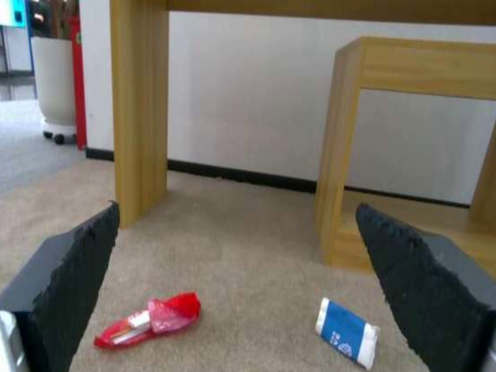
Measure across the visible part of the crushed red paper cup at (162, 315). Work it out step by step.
Actual size ≈ 21.5 cm
Edges: (95, 337), (200, 303)
Size in the image = √((200 - 95)² + (337 - 303)²) = 110 px
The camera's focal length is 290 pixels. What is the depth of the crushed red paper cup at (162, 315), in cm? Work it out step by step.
Distance = focal length · actual size / size in the image = 290 · 21.5 / 110 = 56.7 cm
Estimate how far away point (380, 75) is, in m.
0.739
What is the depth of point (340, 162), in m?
0.821
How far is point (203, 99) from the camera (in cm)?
149.5
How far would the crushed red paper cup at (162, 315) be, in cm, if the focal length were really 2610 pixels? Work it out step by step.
Distance = focal length · actual size / size in the image = 2610 · 21.5 / 110 = 510.1 cm
